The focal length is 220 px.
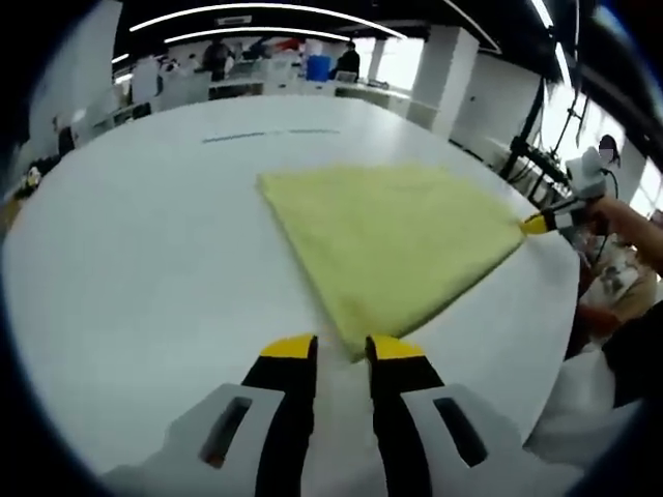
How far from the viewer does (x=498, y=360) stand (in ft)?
0.41

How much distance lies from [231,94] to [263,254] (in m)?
4.36

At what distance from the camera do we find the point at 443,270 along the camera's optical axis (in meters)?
0.19

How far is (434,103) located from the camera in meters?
3.34

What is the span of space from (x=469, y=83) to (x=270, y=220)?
558.3 centimetres

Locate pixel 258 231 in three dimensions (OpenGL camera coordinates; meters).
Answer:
(-0.072, 0.011, -0.185)

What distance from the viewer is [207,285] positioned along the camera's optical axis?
0.451 ft

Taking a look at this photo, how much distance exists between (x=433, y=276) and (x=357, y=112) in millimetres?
696

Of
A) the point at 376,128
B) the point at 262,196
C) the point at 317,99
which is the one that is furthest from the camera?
the point at 317,99

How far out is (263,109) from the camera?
1.779 feet

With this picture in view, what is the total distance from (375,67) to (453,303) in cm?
685.1

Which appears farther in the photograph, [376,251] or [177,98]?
[177,98]

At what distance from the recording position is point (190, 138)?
0.33 meters

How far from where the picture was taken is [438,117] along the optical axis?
3.42m

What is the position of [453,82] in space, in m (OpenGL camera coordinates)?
(2.153, 3.086, -2.941)

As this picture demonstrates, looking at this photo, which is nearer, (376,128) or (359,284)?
(359,284)

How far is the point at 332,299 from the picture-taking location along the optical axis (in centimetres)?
15.0

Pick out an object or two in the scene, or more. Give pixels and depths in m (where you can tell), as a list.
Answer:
- yellow garment (399, 238): 0.210 m
- round white table (134, 258)
